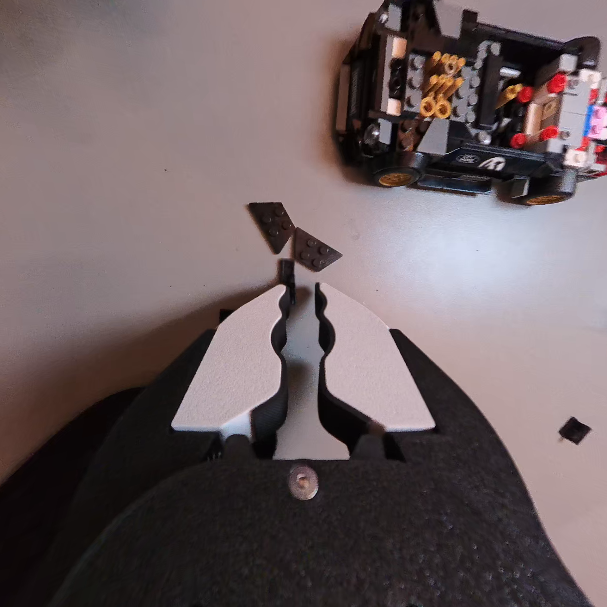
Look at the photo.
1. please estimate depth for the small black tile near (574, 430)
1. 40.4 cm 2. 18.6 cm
2. 18.6 cm
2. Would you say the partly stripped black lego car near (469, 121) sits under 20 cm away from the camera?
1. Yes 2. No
1. Yes
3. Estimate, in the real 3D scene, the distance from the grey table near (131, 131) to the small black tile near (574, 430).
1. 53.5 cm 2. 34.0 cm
2. 34.0 cm
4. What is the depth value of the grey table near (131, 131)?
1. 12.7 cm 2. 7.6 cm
1. 12.7 cm
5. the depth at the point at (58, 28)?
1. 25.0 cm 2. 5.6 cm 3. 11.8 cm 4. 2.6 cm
3. 11.8 cm
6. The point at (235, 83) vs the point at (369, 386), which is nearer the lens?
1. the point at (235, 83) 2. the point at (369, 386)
2. the point at (369, 386)
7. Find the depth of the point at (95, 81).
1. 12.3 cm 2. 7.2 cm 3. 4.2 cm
1. 12.3 cm
